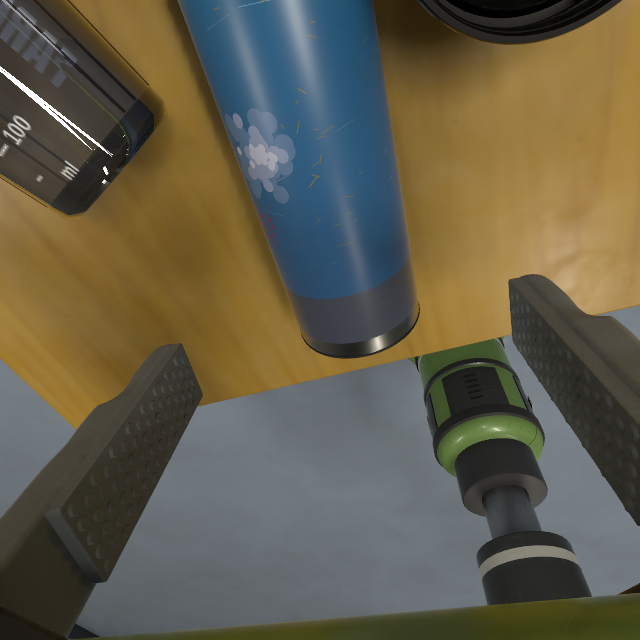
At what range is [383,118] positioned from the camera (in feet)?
0.581

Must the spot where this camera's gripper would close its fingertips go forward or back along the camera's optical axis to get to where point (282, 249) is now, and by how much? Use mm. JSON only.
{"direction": "forward", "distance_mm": 57}

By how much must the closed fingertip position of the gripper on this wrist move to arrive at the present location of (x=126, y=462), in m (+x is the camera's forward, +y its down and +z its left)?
(-0.036, 0.028, 0.055)

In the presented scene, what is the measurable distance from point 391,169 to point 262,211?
58 millimetres

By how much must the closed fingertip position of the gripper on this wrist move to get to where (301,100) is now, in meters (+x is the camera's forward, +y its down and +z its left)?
(0.010, -0.084, 0.014)

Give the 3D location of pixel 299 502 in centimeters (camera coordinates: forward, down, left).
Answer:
(186.8, 76.1, 8.5)

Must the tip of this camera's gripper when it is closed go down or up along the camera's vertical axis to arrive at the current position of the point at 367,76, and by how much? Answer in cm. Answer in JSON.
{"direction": "up", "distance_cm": 9.6}

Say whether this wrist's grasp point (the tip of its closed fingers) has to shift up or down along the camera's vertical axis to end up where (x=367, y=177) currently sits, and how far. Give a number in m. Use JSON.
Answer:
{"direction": "up", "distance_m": 0.064}

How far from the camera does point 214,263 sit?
277mm

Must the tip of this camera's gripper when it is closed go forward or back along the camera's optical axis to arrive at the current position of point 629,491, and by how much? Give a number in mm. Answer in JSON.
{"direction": "back", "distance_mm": 67}

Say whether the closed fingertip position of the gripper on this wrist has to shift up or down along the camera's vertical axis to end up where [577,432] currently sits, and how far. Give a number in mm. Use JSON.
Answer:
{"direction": "down", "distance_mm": 18}

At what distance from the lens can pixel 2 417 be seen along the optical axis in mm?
1562

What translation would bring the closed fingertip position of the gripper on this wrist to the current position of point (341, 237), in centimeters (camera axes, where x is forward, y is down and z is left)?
(4.3, -4.2, -0.2)

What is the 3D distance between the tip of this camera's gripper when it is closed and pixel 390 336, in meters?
0.087

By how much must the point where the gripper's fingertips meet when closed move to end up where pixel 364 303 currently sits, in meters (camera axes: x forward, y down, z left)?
(0.065, -0.015, -0.014)

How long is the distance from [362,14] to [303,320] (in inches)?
5.23

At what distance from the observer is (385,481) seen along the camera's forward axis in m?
1.758

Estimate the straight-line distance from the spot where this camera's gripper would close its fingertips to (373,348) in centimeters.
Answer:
8.5

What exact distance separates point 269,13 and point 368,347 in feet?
0.479

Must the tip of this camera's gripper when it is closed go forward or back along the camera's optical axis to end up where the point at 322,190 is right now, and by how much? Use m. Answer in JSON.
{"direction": "forward", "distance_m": 0.030}
